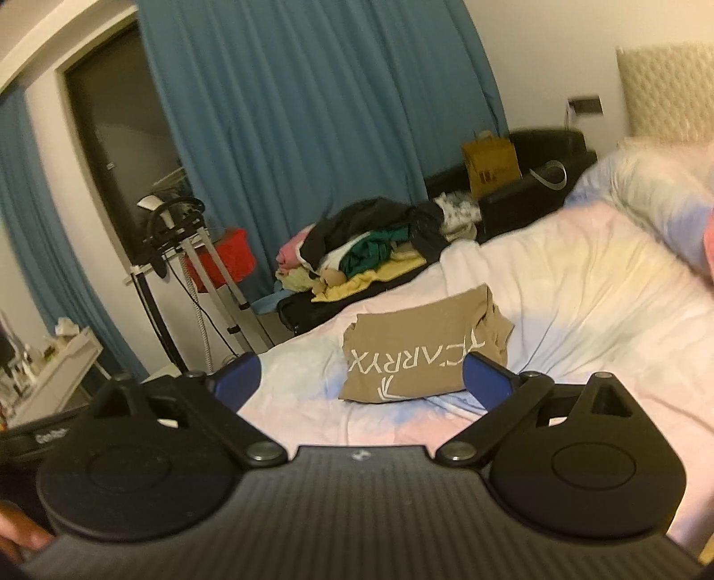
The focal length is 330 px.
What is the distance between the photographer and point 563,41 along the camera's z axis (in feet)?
3.228

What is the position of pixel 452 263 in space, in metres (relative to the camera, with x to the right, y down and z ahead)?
(0.197, -0.033, 0.712)

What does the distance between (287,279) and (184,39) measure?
1325mm

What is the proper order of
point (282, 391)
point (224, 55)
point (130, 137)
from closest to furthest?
point (282, 391), point (224, 55), point (130, 137)

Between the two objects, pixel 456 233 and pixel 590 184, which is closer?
pixel 590 184

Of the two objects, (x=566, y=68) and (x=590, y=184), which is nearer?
(x=590, y=184)

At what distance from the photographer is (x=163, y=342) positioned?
1155 millimetres

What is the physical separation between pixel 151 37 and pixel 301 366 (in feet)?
5.705

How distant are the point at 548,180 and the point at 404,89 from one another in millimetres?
834

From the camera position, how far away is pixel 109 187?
1524mm

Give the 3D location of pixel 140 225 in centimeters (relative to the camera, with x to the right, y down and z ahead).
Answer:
(-133.7, -32.0, 165.0)

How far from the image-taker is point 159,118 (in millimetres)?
1467

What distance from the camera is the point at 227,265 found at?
124.3cm

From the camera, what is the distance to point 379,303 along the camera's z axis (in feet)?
2.295

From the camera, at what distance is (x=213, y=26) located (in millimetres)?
1128

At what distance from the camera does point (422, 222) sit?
4.007 ft

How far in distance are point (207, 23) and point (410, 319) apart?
1672 millimetres

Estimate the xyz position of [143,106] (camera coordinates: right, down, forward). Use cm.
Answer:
(-127.0, -99.4, 141.0)

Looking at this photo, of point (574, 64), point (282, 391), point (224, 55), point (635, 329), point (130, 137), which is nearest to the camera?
point (635, 329)

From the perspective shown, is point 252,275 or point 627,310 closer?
point 627,310

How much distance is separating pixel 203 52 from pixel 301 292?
1.273 meters

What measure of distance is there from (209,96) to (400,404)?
1.547 metres

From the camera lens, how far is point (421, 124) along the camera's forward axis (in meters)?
1.520
